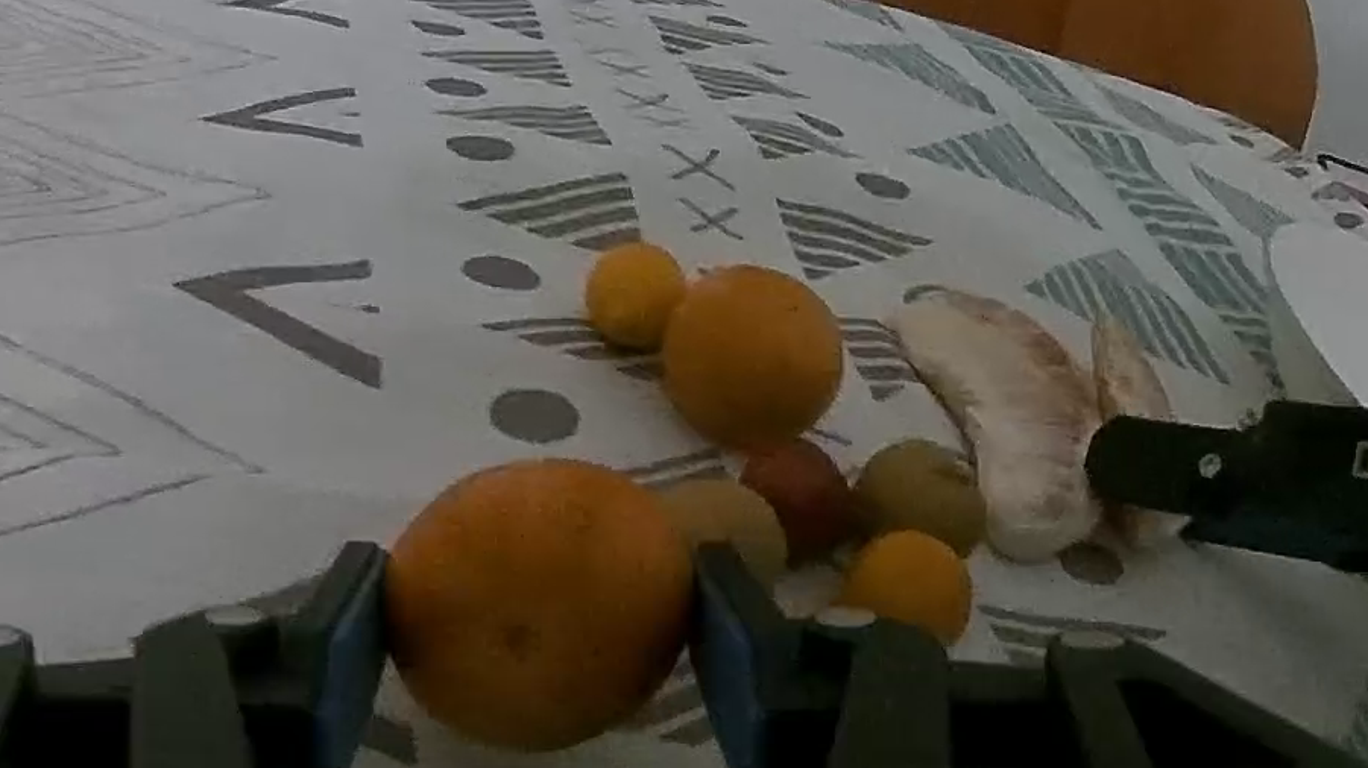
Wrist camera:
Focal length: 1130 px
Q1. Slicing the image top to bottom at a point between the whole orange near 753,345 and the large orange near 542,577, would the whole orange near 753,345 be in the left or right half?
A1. right

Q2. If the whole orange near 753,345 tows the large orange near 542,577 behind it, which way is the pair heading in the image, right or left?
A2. right

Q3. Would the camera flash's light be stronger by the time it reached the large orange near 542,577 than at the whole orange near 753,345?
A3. yes

